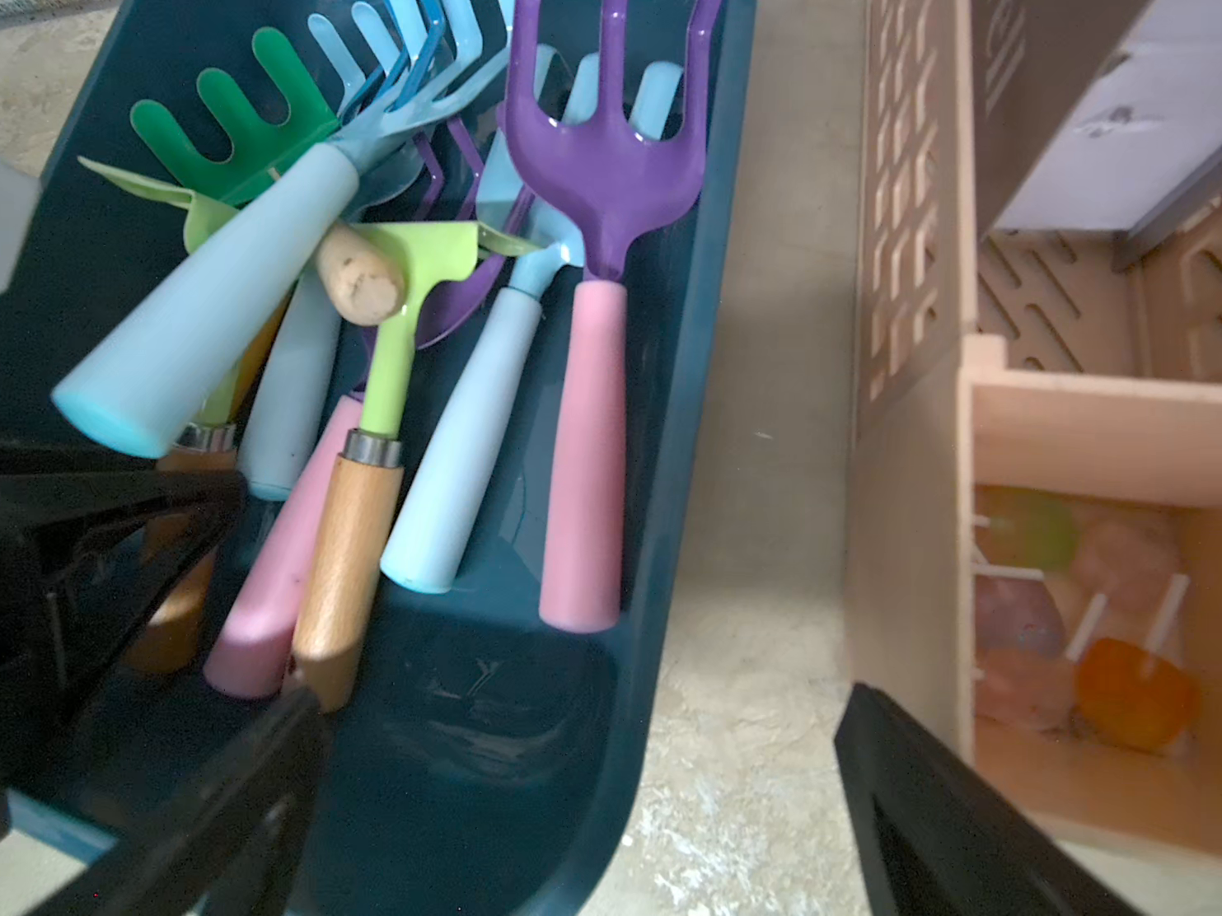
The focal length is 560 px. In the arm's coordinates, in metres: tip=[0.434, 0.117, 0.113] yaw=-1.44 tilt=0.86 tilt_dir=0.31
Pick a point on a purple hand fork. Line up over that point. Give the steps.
Purple hand fork: at (619, 179)
Spot straight below the gripper: (609, 722)
Offset right in the image: about 0.000 m
Offset up in the image: about 0.159 m
Image right, in the arm's axes = (cos(yaw), sin(yaw)) = (cos(-1.44), sin(-1.44)) = (0.130, -0.991)
Image up, in the arm's axes = (-sin(yaw), cos(yaw)) = (0.991, 0.130)
Move = offset right * image right + offset up * image up = 0.000 * (0.130, -0.991) + 0.159 * (0.991, 0.130) = (0.158, 0.021) m
New position = tip + move = (0.434, 0.117) + (0.158, 0.021) = (0.592, 0.138) m
Distance to move = sqrt(0.158^2 + 0.021^2) = 0.159 m
Lined up before moving (within 0.02 m)? 0.159 >= 0.02, so no
